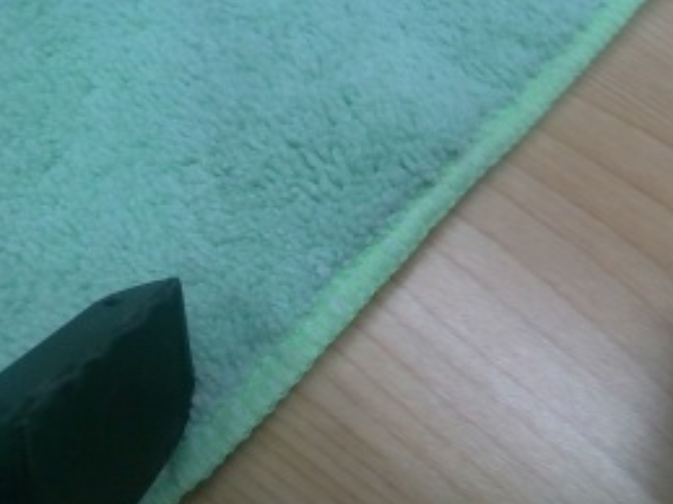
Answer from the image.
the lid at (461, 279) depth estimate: lid not visible
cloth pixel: (126, 151)
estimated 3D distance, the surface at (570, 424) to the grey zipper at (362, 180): no grey zipper in view
